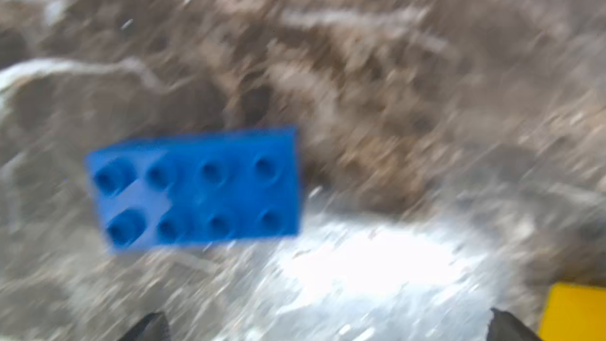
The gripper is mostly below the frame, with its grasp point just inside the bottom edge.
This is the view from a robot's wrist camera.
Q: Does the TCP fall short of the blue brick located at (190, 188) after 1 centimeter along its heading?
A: yes
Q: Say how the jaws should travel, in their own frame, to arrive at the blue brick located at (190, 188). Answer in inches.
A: 1.7 inches left; 1.3 inches up; 0.9 inches forward
